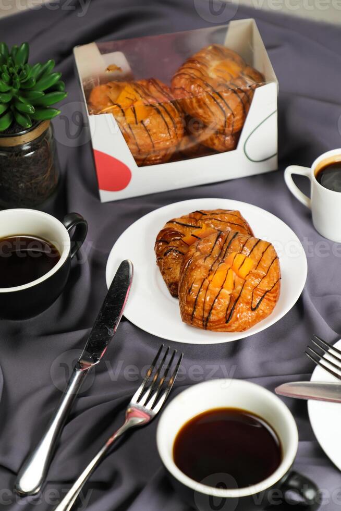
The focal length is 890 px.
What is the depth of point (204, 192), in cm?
87.5
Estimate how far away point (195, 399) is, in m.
0.62
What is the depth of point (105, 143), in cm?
82.4
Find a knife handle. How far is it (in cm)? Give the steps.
Location: (48, 440)
Opposite edges: (22, 495), (82, 369)
Size in the image = sqrt((82 - 22)**2 + (495 - 369)**2) = 140 px
Real size ~ 10.3 cm
Depth = focal length * real size / size in the image = 890 * 10.3 / 140 = 65.5 cm
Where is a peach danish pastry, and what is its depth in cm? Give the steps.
Location: (229, 282)
Opposite edges: (182, 316), (273, 248)
Size in the image = sqrt((273 - 182)**2 + (316 - 248)**2) = 114 px
Real size ~ 9.0 cm
Depth = focal length * real size / size in the image = 890 * 9.0 / 114 = 70.3 cm
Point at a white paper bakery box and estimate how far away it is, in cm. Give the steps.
Location: (163, 69)
Opposite edges: (88, 118), (276, 100)
Size in the image = sqrt((276 - 88)**2 + (118 - 100)**2) = 189 px
Real size ~ 18.4 cm
Depth = focal length * real size / size in the image = 890 * 18.4 / 189 = 86.6 cm
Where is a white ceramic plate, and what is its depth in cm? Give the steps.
Location: (156, 291)
Opposite edges: (107, 284), (304, 255)
Size in the image = sqrt((304 - 107)**2 + (284 - 255)**2) = 199 px
Real size ~ 17.0 cm
Depth = focal length * real size / size in the image = 890 * 17.0 / 199 = 76.0 cm
